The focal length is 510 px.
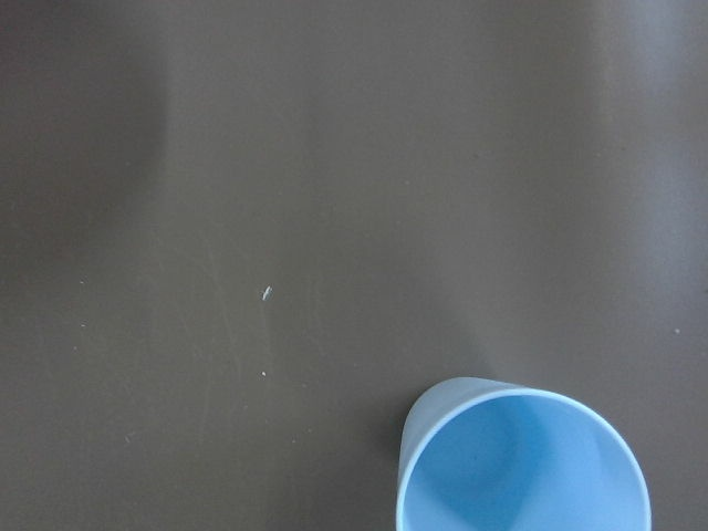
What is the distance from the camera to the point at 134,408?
235 millimetres

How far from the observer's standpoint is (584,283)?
236 mm

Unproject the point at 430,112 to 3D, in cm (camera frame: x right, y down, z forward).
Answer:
(3.6, -7.3, 24.0)

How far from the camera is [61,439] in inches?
9.23

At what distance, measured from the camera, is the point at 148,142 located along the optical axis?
9.45 inches

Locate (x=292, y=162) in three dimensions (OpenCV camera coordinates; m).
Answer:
(-0.029, -0.049, 0.239)

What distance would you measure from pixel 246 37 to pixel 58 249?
0.13 metres

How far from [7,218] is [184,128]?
9.3 cm

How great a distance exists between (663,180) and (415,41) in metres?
0.13

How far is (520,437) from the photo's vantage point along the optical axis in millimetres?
230

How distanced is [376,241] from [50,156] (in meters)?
0.16

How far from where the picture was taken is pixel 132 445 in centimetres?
23.4

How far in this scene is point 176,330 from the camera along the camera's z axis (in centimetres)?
23.6

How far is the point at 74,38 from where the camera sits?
0.24 m

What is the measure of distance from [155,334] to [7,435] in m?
0.08

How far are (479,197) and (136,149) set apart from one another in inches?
6.35

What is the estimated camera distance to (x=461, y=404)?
0.600 ft

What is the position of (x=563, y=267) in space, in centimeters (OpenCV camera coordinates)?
(9.6, 0.0, 23.6)
